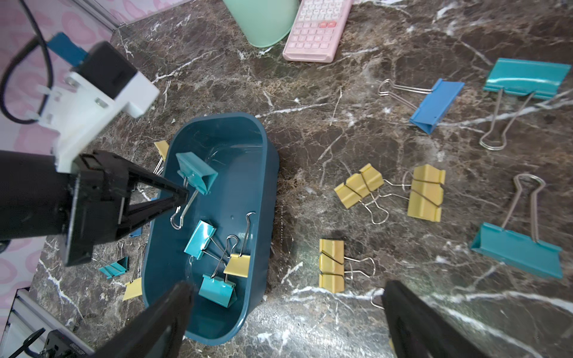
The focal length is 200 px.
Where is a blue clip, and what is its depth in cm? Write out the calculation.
Location: (436, 103)
Edges: (426, 95), (447, 110)
Size in pixels = sqrt((447 - 426)^2 + (110 - 95)^2) = 26 px
Physical size: about 2.8 cm
Depth = focal length * physical size / size in pixels = 200 * 2.8 / 26 = 21.5 cm
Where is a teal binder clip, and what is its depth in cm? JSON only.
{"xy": [508, 251], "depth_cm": 17.1}
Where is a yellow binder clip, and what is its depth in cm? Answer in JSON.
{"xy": [331, 259], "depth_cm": 21.7}
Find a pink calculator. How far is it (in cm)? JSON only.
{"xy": [315, 35], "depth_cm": 29.3}
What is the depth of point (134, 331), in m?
0.065
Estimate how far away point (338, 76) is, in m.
0.283
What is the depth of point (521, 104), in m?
0.200
